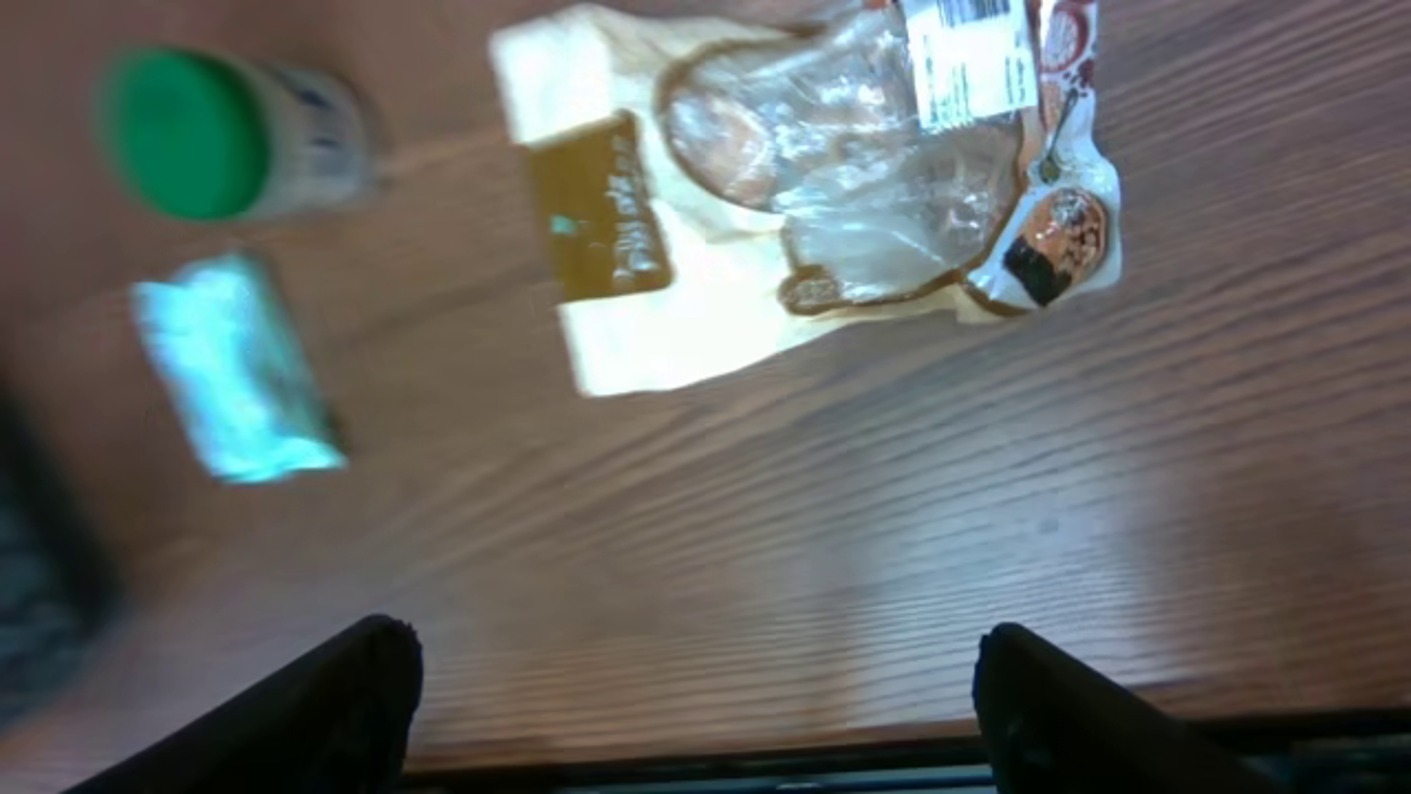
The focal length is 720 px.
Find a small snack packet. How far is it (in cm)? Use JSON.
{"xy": [801, 186], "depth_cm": 27.5}
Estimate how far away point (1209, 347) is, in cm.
27.9
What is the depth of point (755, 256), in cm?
28.8
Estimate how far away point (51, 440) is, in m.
0.495
